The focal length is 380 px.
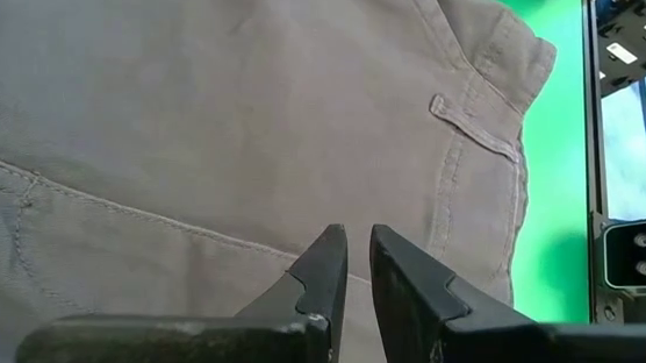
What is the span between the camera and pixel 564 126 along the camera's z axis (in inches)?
11.94

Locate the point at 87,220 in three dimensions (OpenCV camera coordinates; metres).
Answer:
(-0.082, 0.014, 0.128)

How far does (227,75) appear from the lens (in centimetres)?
16.8

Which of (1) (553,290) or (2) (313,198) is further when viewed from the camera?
(1) (553,290)

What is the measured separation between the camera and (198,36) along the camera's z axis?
168mm

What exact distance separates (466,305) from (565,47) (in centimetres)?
37.9

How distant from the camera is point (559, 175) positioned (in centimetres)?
27.9

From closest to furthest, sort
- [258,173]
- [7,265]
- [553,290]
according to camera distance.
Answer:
[7,265] < [258,173] < [553,290]

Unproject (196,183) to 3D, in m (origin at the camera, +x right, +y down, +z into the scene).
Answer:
(-0.051, 0.001, 0.150)

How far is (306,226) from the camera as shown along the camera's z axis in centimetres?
16.6

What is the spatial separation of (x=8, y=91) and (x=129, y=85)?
0.131 ft

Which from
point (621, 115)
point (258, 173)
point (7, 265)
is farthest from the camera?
point (621, 115)

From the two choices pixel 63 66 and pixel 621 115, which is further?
pixel 621 115

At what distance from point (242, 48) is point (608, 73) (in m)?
0.627

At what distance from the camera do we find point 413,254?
83mm

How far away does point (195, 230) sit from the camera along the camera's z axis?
0.145 m

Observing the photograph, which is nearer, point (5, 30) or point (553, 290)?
point (5, 30)

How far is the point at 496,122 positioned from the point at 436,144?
0.184 ft

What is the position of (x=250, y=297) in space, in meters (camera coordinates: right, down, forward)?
(-0.029, 0.045, 0.147)

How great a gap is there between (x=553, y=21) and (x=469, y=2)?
0.170m

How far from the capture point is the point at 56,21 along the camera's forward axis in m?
0.144

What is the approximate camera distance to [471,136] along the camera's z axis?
0.223 metres

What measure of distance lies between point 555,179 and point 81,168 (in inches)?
11.49
